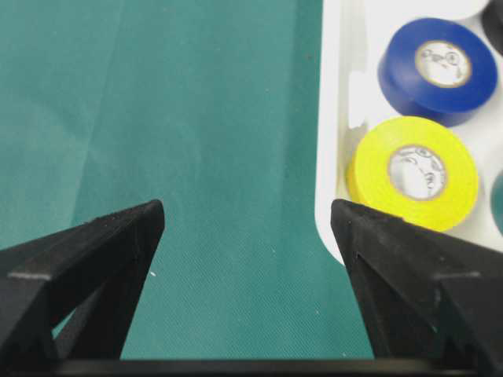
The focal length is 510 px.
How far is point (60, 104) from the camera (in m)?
0.311
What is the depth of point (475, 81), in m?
0.324
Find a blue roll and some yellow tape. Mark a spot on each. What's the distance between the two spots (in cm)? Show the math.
Blue roll: pixel (437, 70), depth ≈ 34.8 cm
Yellow tape: pixel (414, 147), depth ≈ 30.3 cm
Gap in the image plane ≈ 6.5 cm
Depth gap = 34.8 - 30.3 = 4.5 cm
Distance = √(gap in the image plane² + depth gap²) = √(6.5² + 4.5²) = 7.9 cm
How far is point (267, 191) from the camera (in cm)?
30.5
